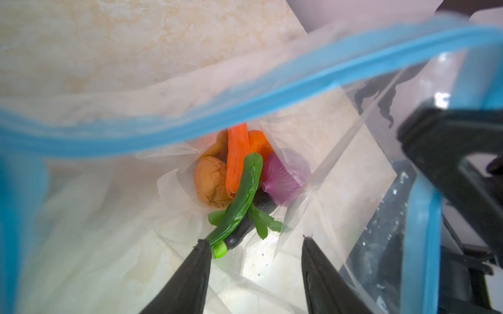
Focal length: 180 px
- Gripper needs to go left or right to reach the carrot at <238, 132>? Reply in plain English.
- That's left.
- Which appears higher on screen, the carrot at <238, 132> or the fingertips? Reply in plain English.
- The carrot at <238, 132> is higher in the image.
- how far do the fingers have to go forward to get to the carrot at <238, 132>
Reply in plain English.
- 16.4 cm ahead.
